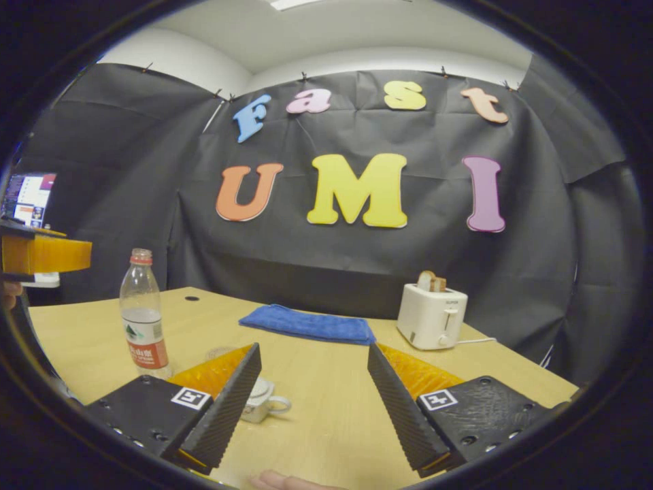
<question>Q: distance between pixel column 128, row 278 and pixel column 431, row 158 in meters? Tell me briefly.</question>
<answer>~0.860 meters</answer>
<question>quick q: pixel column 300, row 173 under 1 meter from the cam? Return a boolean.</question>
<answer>True</answer>
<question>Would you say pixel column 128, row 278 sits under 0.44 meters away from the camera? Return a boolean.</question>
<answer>True</answer>
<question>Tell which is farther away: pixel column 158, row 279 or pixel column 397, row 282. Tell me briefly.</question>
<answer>Pixel column 158, row 279 lies farther out.</answer>
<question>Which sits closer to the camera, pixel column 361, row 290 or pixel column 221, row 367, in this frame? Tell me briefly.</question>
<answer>The nearer one is pixel column 221, row 367.</answer>
